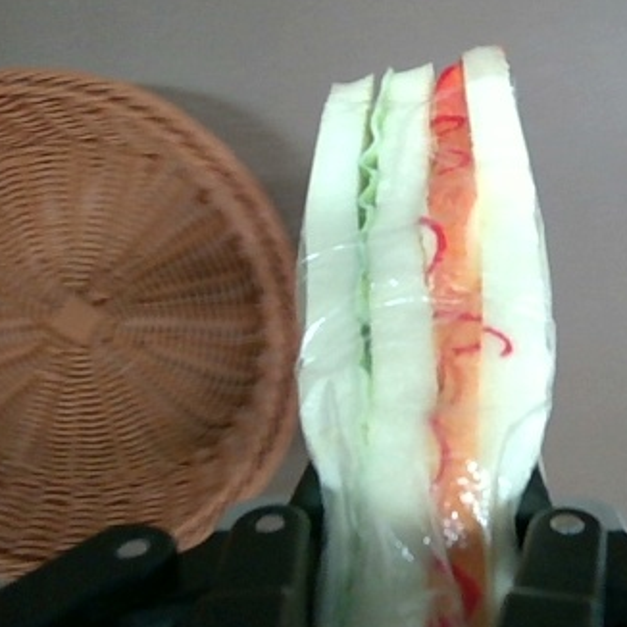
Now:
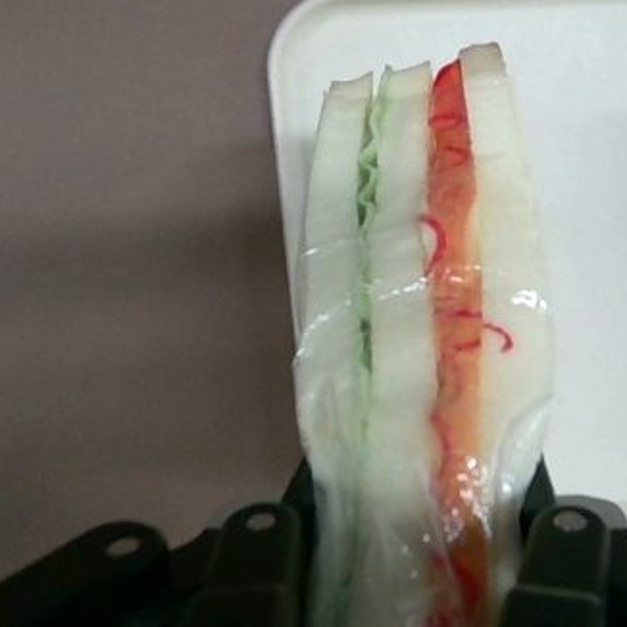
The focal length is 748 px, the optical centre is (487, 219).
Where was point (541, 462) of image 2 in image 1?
on the gripper
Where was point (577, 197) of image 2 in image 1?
out of view
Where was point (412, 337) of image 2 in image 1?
moved
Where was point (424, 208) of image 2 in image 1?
moved
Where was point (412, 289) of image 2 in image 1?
moved
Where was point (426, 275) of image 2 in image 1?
moved
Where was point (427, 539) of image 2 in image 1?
moved
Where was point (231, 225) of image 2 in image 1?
out of view
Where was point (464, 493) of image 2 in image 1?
moved
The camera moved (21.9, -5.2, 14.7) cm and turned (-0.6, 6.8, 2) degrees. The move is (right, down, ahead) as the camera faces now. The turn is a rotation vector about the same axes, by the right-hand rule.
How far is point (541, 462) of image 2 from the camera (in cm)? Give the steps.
Same point in image 1: it moves with the camera, so can't triangulate
Depth ≈ 13.8 cm
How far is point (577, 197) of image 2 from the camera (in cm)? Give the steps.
Same point in image 1: out of view, so can't triangulate
Depth ≈ 34.4 cm
